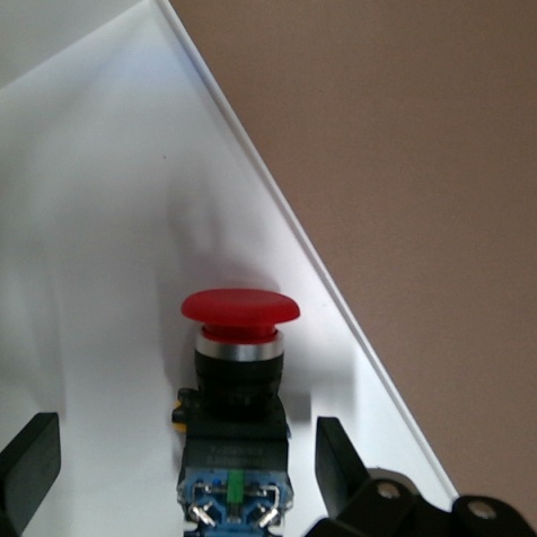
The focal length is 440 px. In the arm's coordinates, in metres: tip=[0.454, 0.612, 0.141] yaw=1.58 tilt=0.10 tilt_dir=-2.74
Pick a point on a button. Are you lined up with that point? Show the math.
Button: pixel (234, 414)
Going straight down, the gripper lands at: (191, 426)
Gap right in the image ~ 0.016 m
Gap up in the image ~ 0.013 m
Image right, in the arm's axes = (cos(yaw), sin(yaw)) = (cos(1.58), sin(1.58)) = (-0.009, 1.000)
Image up, in the arm's axes = (-sin(yaw), cos(yaw)) = (-1.000, -0.009)
Move = gap right * image right + gap up * image up = 0.016 * (-0.009, 1.000) + 0.013 * (-1.000, -0.009) = (-0.013, 0.016) m
Target = tip + move = (0.454, 0.612) + (-0.013, 0.016) = (0.441, 0.628) m
Length of the move = sqrt((-0.013)**2 + 0.016**2) = 0.021 m
Lined up (within 0.02 m)? 0.021 >= 0.02, so no
